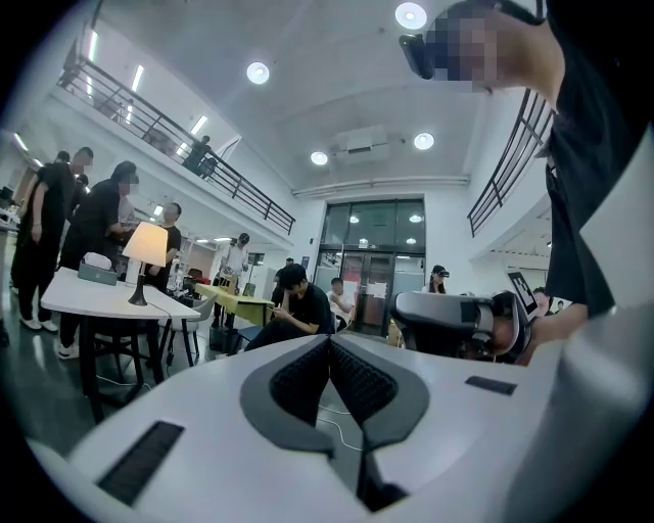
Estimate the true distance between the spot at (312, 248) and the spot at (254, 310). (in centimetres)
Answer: Looks like 342.4 cm.
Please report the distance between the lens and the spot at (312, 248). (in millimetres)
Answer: Somewhere near 5234 mm.
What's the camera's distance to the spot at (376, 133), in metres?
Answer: Roughly 3.298 m.
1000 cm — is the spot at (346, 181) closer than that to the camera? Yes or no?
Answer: yes
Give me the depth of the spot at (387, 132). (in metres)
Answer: The depth is 3.317 m.
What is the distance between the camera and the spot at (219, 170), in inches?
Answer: Depth: 119.8 in.
